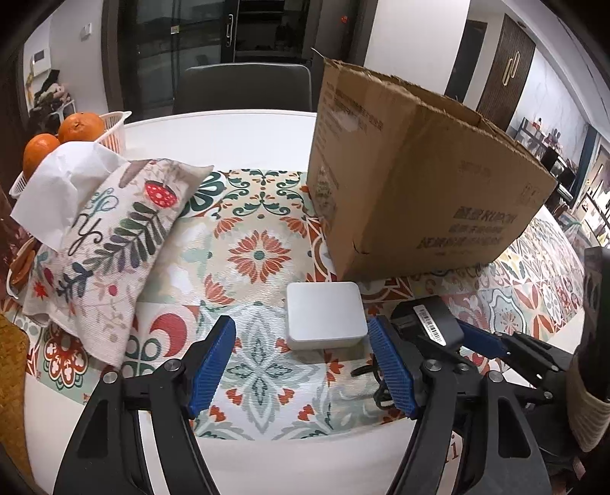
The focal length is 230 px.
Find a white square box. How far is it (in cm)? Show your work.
Location: (327, 316)
Endpoints: (287, 316), (364, 315)
Size in the image = √((364 - 287)² + (316 - 315)²) = 77 px
Physical size ≈ 5.3 cm
Depth = focal length × physical size / size in the image = 230 × 5.3 / 77 = 15.8 cm
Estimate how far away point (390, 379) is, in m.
0.08
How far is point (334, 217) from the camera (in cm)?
18.7
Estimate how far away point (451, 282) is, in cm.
21.2
